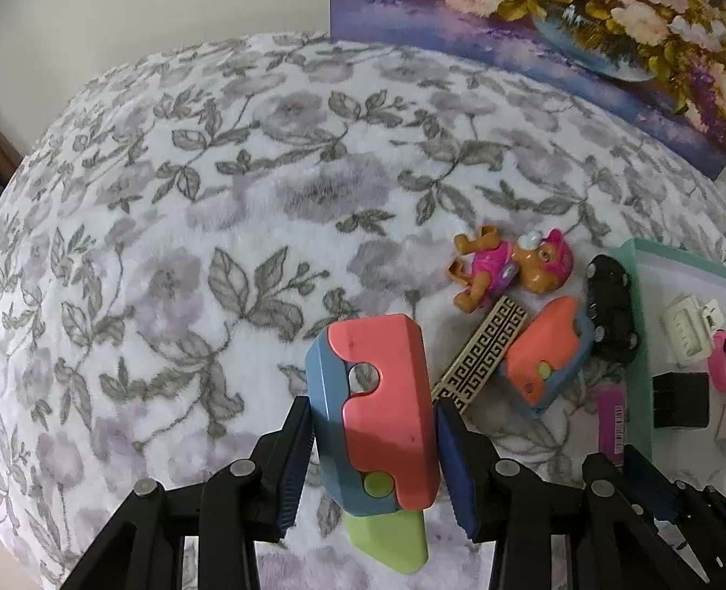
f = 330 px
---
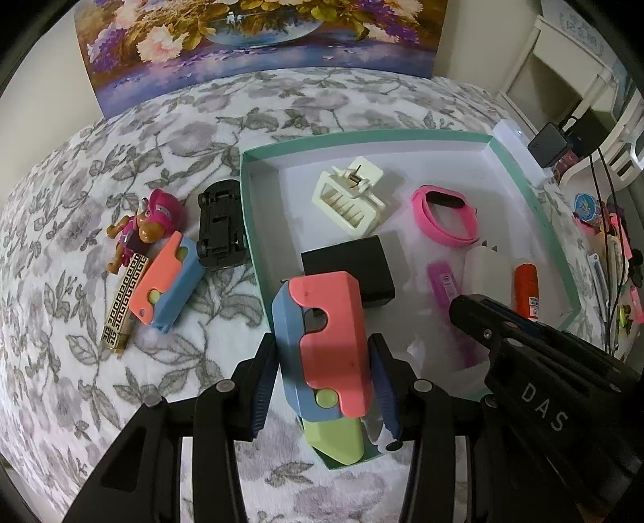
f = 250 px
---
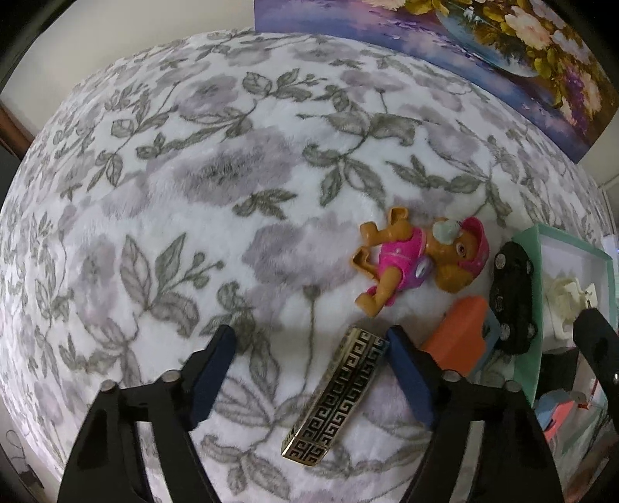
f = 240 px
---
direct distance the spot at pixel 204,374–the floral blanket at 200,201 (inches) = 4
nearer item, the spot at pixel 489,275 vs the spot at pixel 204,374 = spot at pixel 204,374
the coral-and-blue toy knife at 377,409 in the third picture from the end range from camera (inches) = 4
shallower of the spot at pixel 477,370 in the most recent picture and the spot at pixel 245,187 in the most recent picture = spot at pixel 477,370 in the most recent picture
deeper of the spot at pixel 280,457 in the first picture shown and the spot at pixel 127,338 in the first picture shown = spot at pixel 127,338 in the first picture shown
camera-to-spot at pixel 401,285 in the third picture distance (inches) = 4
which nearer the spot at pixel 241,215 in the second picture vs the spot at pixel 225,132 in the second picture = spot at pixel 241,215 in the second picture
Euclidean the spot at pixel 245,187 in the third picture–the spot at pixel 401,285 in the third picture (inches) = 4
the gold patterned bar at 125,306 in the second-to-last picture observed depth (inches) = 6
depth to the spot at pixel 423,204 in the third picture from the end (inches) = 9
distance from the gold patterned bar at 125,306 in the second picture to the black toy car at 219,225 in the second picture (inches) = 4
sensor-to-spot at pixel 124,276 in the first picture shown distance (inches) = 8
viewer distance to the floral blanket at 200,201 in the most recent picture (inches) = 5
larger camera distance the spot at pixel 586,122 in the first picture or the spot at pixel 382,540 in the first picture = spot at pixel 586,122 in the first picture
